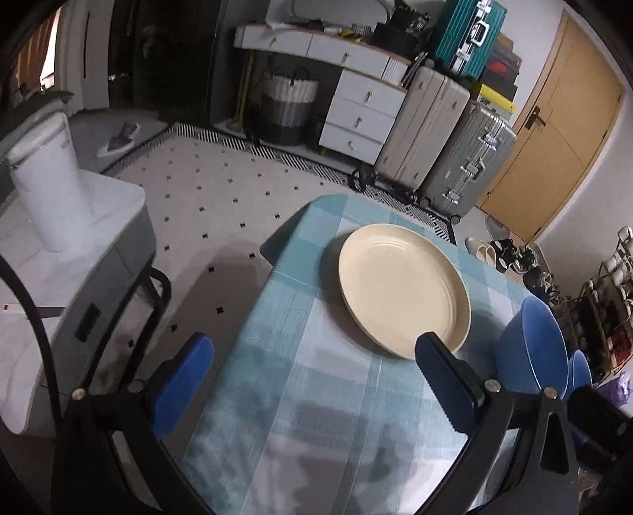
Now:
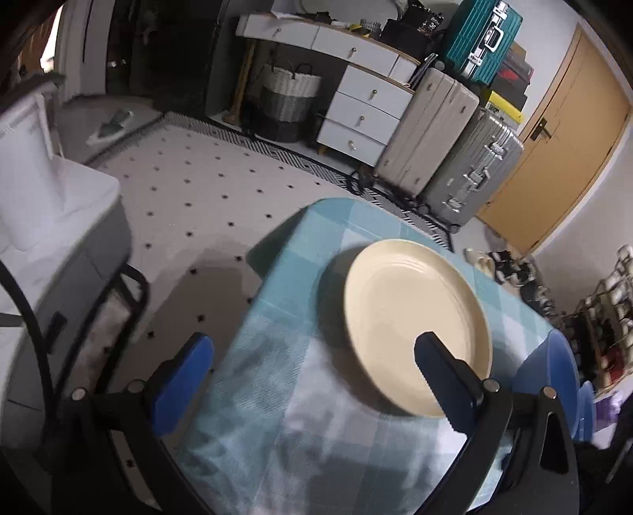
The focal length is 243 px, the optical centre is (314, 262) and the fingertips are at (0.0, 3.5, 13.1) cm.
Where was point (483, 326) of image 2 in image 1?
[464, 295]
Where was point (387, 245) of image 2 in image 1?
[374, 228]
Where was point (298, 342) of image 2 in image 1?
[304, 301]
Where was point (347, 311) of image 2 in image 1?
[342, 277]
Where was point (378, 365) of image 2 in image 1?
[369, 318]
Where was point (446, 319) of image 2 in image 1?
[429, 288]
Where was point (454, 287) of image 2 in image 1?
[436, 262]
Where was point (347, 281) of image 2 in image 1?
[340, 254]
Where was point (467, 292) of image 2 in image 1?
[448, 266]
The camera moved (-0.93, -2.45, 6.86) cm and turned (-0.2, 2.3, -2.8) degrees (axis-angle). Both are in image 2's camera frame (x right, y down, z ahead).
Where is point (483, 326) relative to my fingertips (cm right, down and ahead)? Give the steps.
In image 1: (464, 295)
Lens distortion: too large to triangulate
Estimated depth: about 23.1 cm
Right of the camera: about 20.2 cm
Down from the camera: about 7.7 cm
Offset = (right, down, depth) - fingertips = (20.2, 7.7, 23.1) - (0.0, 3.5, 13.1) = (20.2, 4.2, 10.0) cm
Between the fingers? no
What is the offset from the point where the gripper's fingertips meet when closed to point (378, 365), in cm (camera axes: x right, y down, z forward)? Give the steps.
In image 1: (369, 318)
Lens distortion: too large to triangulate
Estimated depth: about 18.7 cm
Right of the camera: about 5.4 cm
Down from the camera: about 8.6 cm
Offset = (right, down, depth) - fingertips = (5.4, 8.6, 18.7) - (0.0, 3.5, 13.1) = (5.4, 5.1, 5.6) cm
Between the fingers? no
